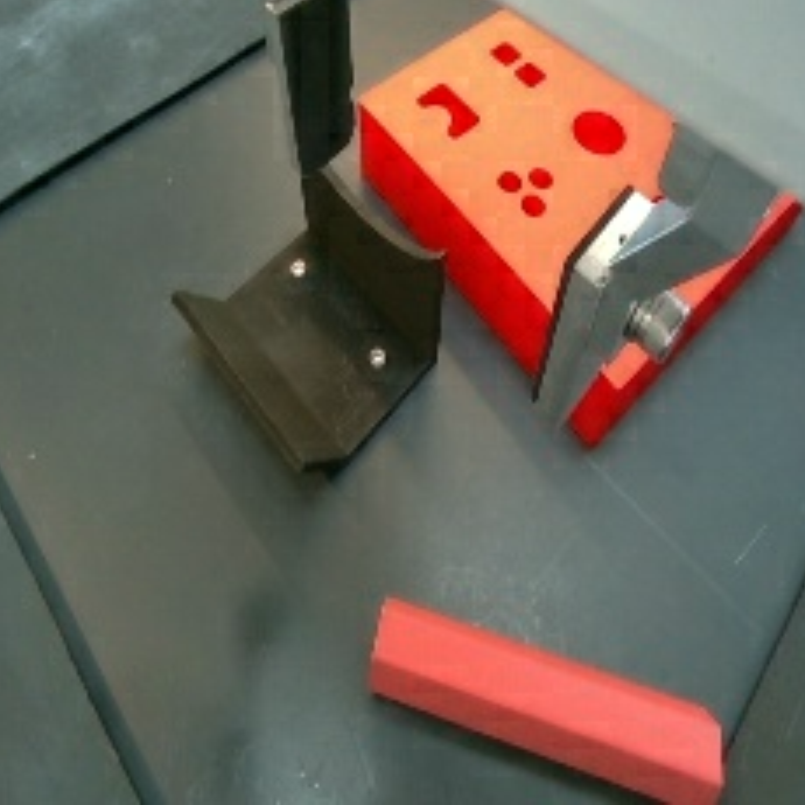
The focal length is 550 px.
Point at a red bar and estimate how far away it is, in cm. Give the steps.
Location: (663, 747)
Endpoints: (377, 644), (723, 768)
Apparent size = sqrt((723 - 377)^2 + (768 - 644)^2) = 368 px
Actual size ≈ 14.8 cm
Distance = focal length * actual size / apparent size = 550 * 14.8 / 368 = 22.1 cm
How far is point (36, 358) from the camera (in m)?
0.341
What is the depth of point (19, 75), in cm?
39.5
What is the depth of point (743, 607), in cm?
28.0
